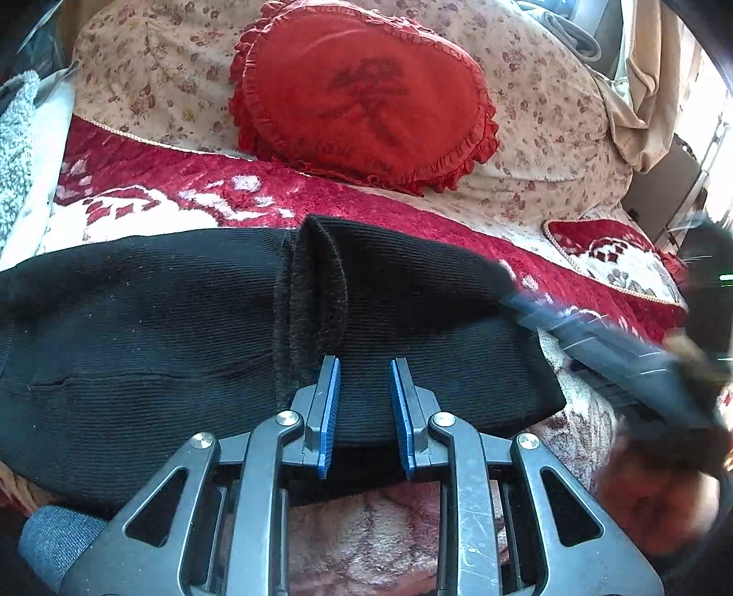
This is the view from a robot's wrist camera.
Prompt: Depth estimate for the point located at (x=412, y=220), please.
Response: It's 27.4 cm away.

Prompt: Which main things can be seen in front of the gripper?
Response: Dark ribbed garment, frilled cushion, patterned sofa covers

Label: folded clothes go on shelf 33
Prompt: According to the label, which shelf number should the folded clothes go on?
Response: The folded clothes should go on shelf 33.

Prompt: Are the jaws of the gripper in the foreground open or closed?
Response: The gripper's jaws are open, with a gap between them.

Prompt: Estimate the distance from the camera to the floral quilt located at (x=550, y=115).
Response: It's 47.4 cm away.

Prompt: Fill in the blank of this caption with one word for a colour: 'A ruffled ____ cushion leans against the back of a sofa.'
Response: Red

Prompt: What's the straight distance from the floral quilt located at (x=550, y=115) over to the spot at (x=155, y=119)?
Response: Straight line: 85.7 cm.

